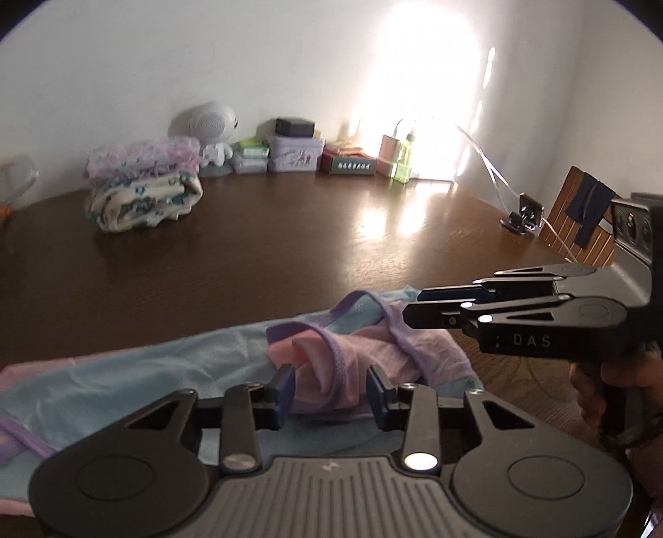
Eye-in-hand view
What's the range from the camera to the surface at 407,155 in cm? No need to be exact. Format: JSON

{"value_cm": 57}

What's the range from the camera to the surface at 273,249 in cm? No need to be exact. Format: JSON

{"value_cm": 32}

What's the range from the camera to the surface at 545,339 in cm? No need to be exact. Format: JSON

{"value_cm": 12}

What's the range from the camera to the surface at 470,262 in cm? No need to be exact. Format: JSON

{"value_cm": 37}

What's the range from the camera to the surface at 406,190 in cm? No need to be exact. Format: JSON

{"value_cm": 56}

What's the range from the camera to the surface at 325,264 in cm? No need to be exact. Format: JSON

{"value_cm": 31}

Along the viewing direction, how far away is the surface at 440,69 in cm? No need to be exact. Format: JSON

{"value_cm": 58}

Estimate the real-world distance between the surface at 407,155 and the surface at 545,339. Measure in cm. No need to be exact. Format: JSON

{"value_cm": 54}

